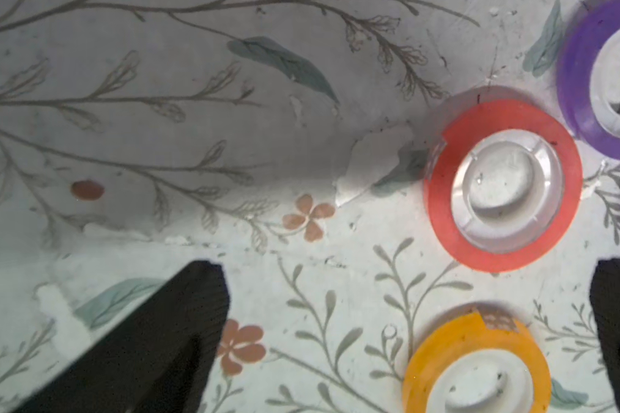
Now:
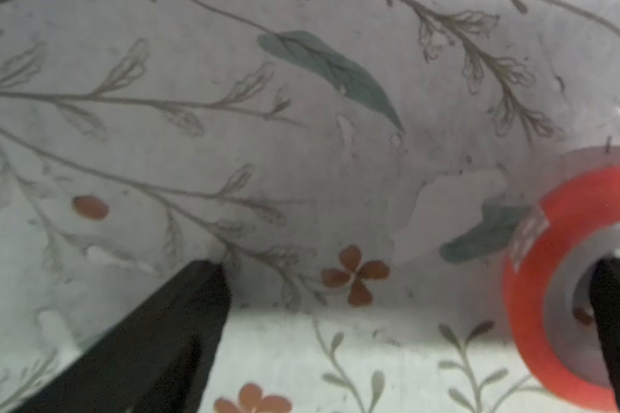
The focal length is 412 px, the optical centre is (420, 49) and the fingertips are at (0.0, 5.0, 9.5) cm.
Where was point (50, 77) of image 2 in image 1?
[52, 86]
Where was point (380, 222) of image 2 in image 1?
[325, 173]
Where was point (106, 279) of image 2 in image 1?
[101, 249]
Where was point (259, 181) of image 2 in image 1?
[231, 152]
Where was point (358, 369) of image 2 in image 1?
[314, 292]
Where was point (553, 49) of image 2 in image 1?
[437, 38]
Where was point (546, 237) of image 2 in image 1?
[446, 153]
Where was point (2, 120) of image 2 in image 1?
[7, 125]
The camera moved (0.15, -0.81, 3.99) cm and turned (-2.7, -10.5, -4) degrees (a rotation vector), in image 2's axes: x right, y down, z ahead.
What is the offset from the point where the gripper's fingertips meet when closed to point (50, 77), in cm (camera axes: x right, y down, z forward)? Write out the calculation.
Same point in image 1: (52, 86)
Lens distortion: small
Corrected for the turn = (52, 86) rotated by (2.7, 10.5, 4) degrees = (169, 43)
Disparity in x = 169 − 50 = 119 px
Pixels from centre = 169 − 420 = -251 px
Depth = (focal length × move right − pixels from centre × move ahead) / disparity = (412 × 0.15 − (-251) × 3.99) / 119 = (61.8 − (-1001.49)) / 119 = 1063.29 / 119 = 8.9 cm
Right of the camera = (x − centre x) × depth / focal length = (50 − 420) × 8.9 / 412 = -8.0 cm
Down from the camera = (y − centre y) × depth / focal length = (77 − 49) × 8.9 / 412 = 0.6 cm
Offset = (right, down, depth) − fingertips = (-8.0, 0.6, 8.9) − (0.0, 5.0, 9.5) = (-8.0, -4.4, -0.6) cm
Is that point where the fingertips would close? no
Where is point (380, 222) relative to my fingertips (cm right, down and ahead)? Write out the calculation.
Same point in image 1: (325, 173)
Lens distortion: small
Corrected for the turn = (325, 173) rotated by (2.7, 10.5, 4) degrees = (395, 145)
Disparity in y = 145 − 222 = -77 px
Pixels from centre = 145 − 49 = 96 px
Depth = (focal length × move down − pixels from centre × move ahead) / disparity = (412 × (-0.81) − 96 × 3.99) / (-77) = (-333.72 − 383.04) / (-77) = -716.76 / (-77) = 9.3 cm
Right of the camera ≈ -0.9 cm
Down from the camera ≈ 3.7 cm
Offset = (right, down, depth) − fingertips = (-0.9, 3.7, 9.3) − (0.0, 5.0, 9.5) = (-0.9, -1.3, -0.2) cm
Is that point where the fingertips would close? maybe
